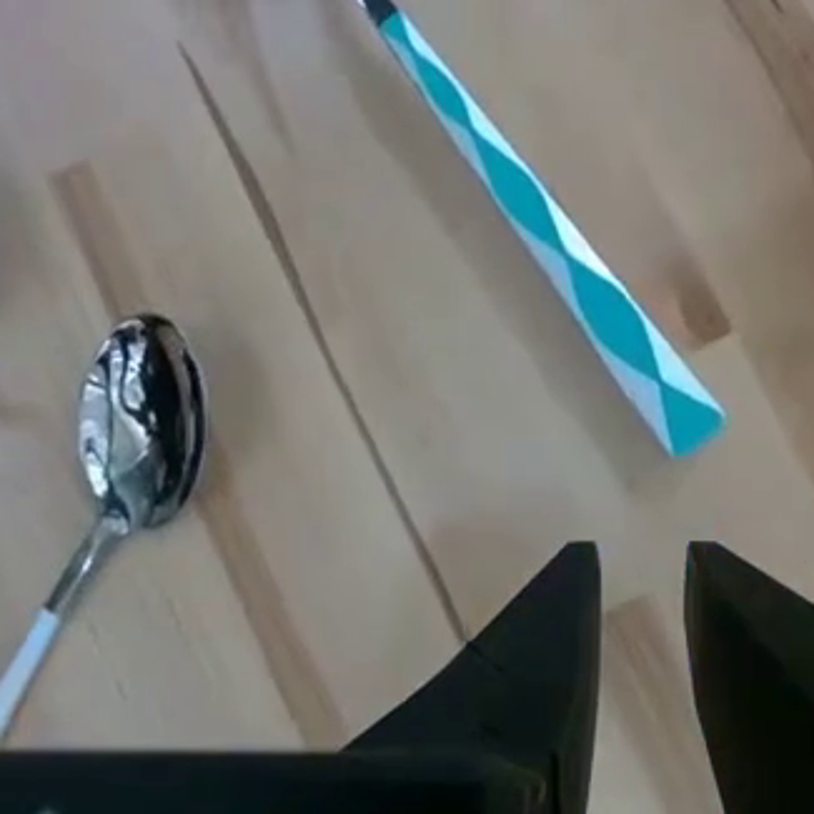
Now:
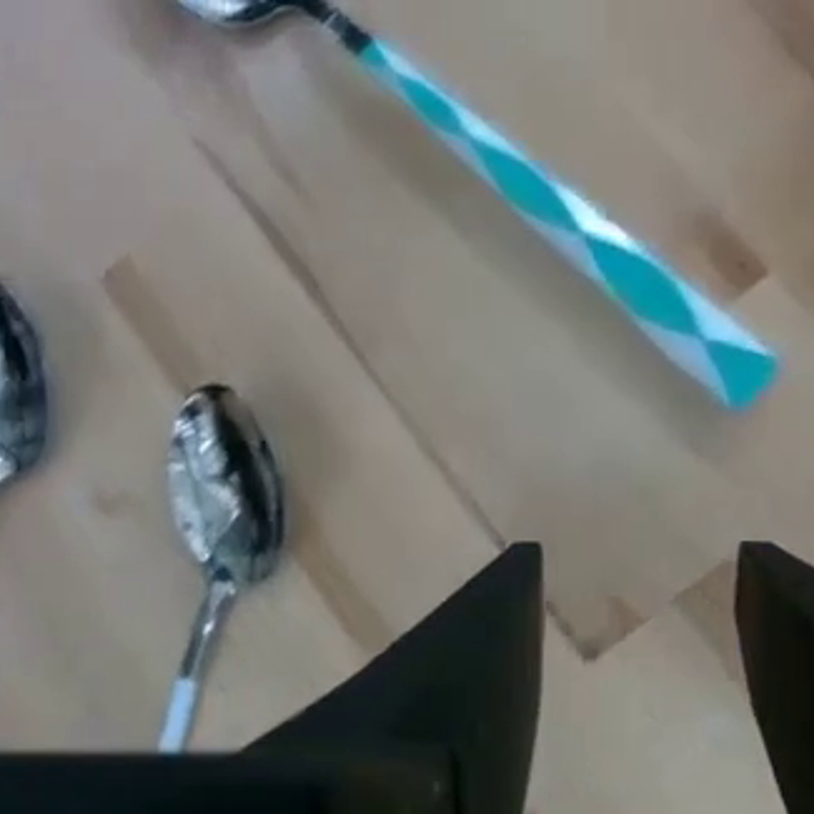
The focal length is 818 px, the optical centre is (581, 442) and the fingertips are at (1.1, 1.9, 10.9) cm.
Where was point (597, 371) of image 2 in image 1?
[550, 391]
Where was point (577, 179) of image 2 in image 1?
[568, 198]
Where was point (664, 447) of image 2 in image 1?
[601, 480]
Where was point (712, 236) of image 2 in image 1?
[686, 285]
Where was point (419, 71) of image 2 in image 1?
[438, 55]
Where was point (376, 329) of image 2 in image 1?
[338, 301]
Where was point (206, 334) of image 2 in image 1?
[155, 262]
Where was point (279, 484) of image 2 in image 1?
[201, 433]
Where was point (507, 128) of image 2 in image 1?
[510, 132]
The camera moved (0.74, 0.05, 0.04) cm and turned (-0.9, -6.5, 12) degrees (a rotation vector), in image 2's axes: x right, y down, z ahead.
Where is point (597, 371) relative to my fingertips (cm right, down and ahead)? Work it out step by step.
Match in image 1: (550, 391)
Lens distortion: small
Without the rotation = (550, 391) rotated by (0.9, 6.5, -12) degrees = (631, 376)
Disparity in x = 631 - 597 = 34 px
Pixels from centre = 631 - 581 = 50 px
Depth = (focal length * move right - pixels from centre * move ahead) / disparity = (818 * 0.74 - 50 * 0.04) / 34 = (605.32 - 2) / 34 = 603.32 / 34 = 17.7 cm
Right of the camera = (x - centre x) * depth / focal length = (597 - 581) * 17.7 / 818 = 0.3 cm
Down from the camera = (y - centre y) * depth / focal length = (371 - 442) * 17.7 / 818 = -1.5 cm
From the fingertips = (right, down, depth) - fingertips = (0.3, -1.5, 17.7) - (1.1, 1.9, 10.9) = (-0.8, -3.4, 6.8) cm
Between the fingers? no
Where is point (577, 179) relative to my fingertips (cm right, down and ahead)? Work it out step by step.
Match in image 1: (568, 198)
Lens distortion: small
Without the rotation = (568, 198) rotated by (0.9, 6.5, -12) degrees = (608, 182)
Disparity in x = 608 - 577 = 31 px
Pixels from centre = 608 - 581 = 27 px
Depth = (focal length * move right - pixels from centre * move ahead) / disparity = (818 * 0.74 - 27 * 0.04) / 31 = (605.32 - 1.08) / 31 = 604.24 / 31 = 19.5 cm
Right of the camera = (x - centre x) * depth / focal length = (577 - 581) * 19.5 / 818 = -0.1 cm
Down from the camera = (y - centre y) * depth / focal length = (179 - 442) * 19.5 / 818 = -6.3 cm
From the fingertips = (right, down, depth) - fingertips = (-0.1, -6.3, 19.5) - (1.1, 1.9, 10.9) = (-1.2, -8.2, 8.6) cm
Between the fingers? no
